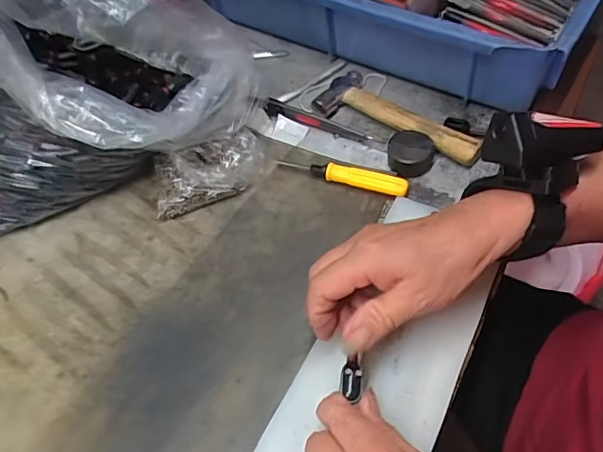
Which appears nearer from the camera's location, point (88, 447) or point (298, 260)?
point (88, 447)

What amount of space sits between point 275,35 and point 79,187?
0.895ft

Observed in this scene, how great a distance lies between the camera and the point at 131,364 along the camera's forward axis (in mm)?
352

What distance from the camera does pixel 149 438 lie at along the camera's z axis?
32.1cm

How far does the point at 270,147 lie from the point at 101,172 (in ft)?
0.46

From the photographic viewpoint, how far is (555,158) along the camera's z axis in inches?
10.72

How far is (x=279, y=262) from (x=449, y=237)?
0.15 meters

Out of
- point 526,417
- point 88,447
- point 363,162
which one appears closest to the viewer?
point 88,447

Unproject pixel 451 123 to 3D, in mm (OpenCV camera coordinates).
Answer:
(137, -93, 444)

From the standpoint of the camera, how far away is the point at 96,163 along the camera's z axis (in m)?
0.40

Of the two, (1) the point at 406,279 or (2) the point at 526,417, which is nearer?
(1) the point at 406,279

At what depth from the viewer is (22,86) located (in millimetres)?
353

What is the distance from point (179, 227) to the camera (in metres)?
0.42

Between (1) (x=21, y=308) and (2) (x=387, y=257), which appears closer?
(2) (x=387, y=257)

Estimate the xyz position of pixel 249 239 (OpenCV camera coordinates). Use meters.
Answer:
(-0.041, 0.011, 0.405)

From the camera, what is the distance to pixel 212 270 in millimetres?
392

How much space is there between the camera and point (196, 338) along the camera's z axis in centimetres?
35.8

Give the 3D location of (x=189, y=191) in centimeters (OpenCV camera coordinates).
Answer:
(-9.1, -2.8, 41.8)

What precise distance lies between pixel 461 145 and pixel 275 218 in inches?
6.66

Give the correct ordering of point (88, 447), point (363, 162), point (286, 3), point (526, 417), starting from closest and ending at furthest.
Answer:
point (88, 447), point (526, 417), point (363, 162), point (286, 3)

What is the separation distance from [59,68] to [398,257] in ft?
1.03

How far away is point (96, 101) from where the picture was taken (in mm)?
369

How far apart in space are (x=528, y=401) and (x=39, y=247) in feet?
1.34
